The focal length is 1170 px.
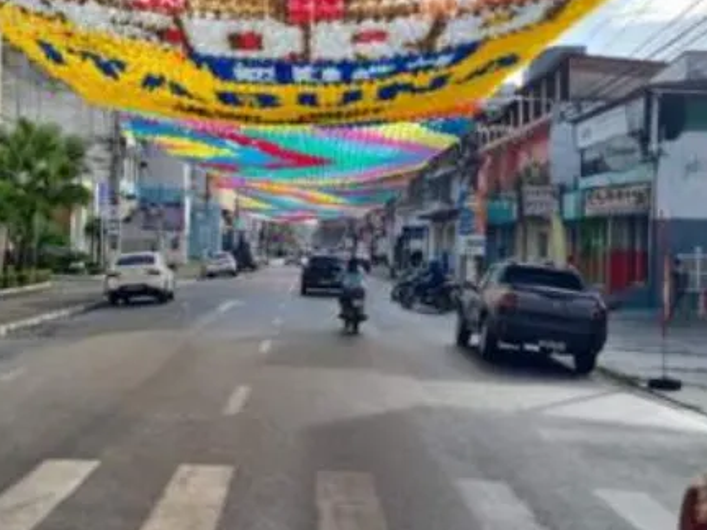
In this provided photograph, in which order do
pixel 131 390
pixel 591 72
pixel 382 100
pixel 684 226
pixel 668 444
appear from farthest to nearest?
pixel 591 72, pixel 684 226, pixel 382 100, pixel 131 390, pixel 668 444

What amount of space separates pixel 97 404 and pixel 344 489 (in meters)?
5.16

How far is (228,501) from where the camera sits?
8148 mm

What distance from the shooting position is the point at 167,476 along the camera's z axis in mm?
8975

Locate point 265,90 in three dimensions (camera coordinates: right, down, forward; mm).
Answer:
(-1670, -3334, 22235)

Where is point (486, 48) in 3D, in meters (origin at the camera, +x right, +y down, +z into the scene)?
(2.12, -3.48, 18.99)

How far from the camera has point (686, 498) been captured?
18.6ft

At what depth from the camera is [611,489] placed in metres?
9.35

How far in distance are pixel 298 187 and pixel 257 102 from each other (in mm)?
38407

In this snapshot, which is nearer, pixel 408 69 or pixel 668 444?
pixel 668 444

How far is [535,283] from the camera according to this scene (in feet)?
65.7

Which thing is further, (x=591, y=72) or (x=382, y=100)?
(x=591, y=72)

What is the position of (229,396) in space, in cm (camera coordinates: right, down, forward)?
(-148, 158, 1401)

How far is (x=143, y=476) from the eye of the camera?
895 cm

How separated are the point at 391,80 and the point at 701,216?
50.5 ft

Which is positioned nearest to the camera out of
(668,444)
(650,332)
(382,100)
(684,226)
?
(668,444)

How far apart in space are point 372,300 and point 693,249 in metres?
13.6

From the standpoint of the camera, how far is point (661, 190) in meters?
33.5

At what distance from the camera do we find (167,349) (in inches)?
802

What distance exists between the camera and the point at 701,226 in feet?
111

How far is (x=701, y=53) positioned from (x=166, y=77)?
27314 millimetres

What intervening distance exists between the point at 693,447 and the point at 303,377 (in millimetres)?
5974

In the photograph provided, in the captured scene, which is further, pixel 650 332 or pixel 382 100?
pixel 650 332
